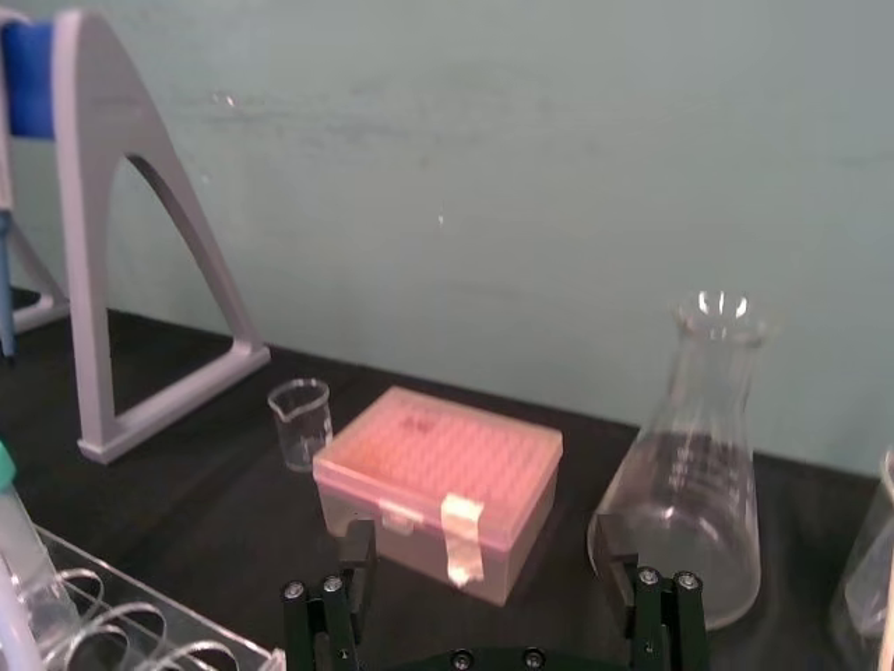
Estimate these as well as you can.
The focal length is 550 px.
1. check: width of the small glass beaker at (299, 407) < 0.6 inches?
no
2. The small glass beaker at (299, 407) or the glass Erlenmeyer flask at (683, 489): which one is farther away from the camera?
the small glass beaker
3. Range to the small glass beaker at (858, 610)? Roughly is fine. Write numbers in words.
ten inches
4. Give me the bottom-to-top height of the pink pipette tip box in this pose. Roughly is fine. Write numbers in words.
two inches
